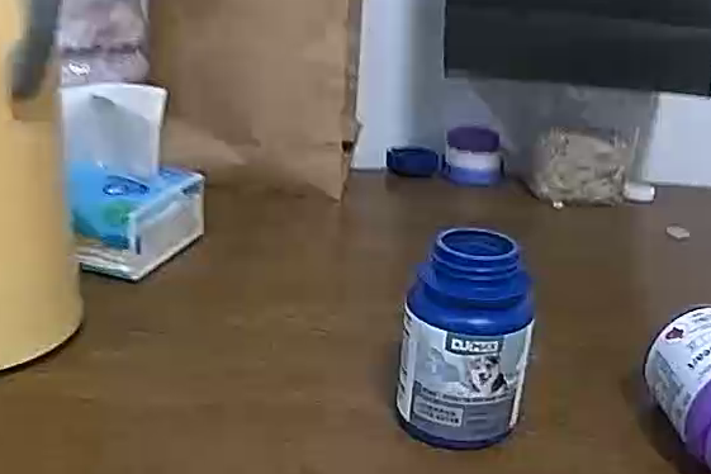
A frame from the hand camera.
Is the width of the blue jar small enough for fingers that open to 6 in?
yes
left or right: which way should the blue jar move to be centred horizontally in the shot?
left
